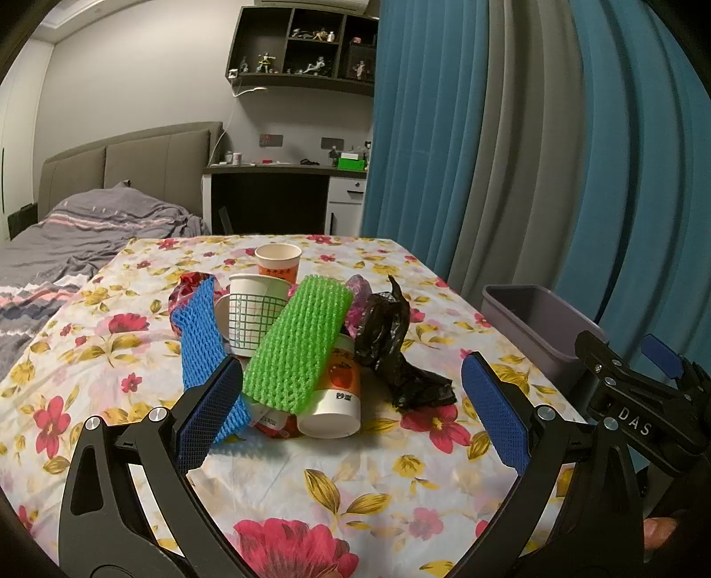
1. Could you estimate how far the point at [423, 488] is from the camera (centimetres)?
17.5 centimetres.
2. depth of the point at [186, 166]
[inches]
54.1 inches.
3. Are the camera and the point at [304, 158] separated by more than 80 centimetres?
Yes.
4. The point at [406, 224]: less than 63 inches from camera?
Yes.
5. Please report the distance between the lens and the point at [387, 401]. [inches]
10.6 inches.
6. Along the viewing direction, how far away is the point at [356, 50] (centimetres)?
134.4 centimetres.
